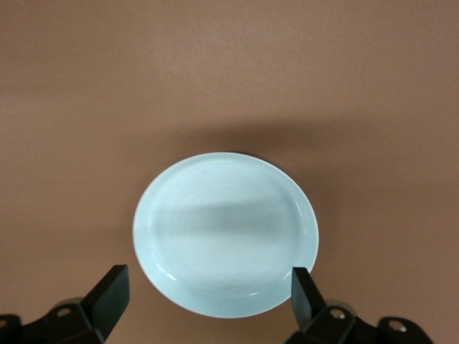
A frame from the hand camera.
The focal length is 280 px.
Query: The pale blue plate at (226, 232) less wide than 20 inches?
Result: yes
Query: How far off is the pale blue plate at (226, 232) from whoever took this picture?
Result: 290 millimetres or so.
